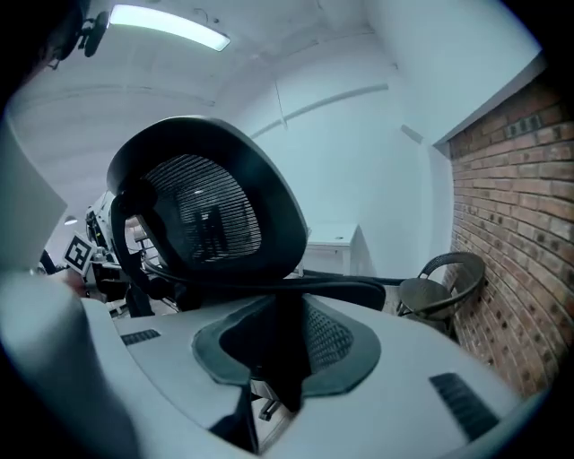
Need the farther of the point at (317,170) and the point at (351,135) from the camera. point at (317,170)
I'm trying to figure out how much farther back the point at (250,123) is than the point at (365,174). Any idea? (Unit: m) A rough figure will do. Leave out the unit. 0.5
From where this photo was taken, how far away is the point at (364,209)? (Unit: m) A rough figure will do. Leave out the unit. 1.3
Compute the depth of the point at (369,184) in camera coordinates. (Unit: m) A rough figure will do. Leave out the unit. 1.2
Compute the depth of the point at (278,126) in camera coordinates. (Unit: m) A rough figure will do. Leave out the unit. 1.6
Please compute the straight-line distance between the point at (365,174) and the point at (317,170). (Unit: m) A rough figure will do. Leave out the unit. 0.5
